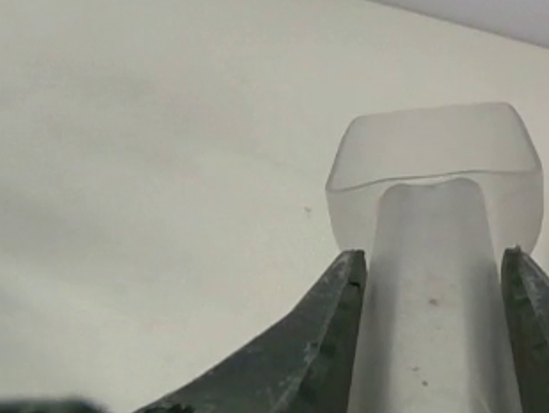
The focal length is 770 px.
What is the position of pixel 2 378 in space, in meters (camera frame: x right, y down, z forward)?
(-0.157, 0.102, 0.508)

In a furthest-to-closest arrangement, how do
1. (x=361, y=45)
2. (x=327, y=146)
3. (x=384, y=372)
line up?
(x=361, y=45), (x=327, y=146), (x=384, y=372)

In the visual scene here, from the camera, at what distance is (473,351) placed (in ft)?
0.378

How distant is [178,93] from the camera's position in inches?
27.72

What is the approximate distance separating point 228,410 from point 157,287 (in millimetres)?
472

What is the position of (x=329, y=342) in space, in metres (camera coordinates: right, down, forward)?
(0.007, 0.017, 0.099)

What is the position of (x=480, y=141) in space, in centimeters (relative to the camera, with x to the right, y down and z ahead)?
(4.3, -1.3, 15.5)

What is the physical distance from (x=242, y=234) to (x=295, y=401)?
0.491 meters

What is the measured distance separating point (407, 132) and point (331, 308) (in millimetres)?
61

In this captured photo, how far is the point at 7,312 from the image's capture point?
54.6 centimetres

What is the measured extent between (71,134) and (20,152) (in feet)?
0.133

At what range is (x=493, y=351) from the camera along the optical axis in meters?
0.116

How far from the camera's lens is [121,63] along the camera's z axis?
2.451 feet

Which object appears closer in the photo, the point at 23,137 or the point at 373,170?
the point at 373,170

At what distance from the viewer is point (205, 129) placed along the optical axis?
664 mm

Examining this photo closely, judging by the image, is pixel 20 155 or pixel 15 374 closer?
pixel 15 374

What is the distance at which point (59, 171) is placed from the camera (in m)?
0.644

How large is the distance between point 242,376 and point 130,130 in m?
0.598

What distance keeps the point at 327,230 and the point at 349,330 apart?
1.486ft

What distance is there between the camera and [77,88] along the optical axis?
72.5cm

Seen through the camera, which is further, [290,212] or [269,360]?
[290,212]

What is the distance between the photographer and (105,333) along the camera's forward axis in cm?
52.2

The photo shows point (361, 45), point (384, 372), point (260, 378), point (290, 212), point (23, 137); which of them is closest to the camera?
point (260, 378)
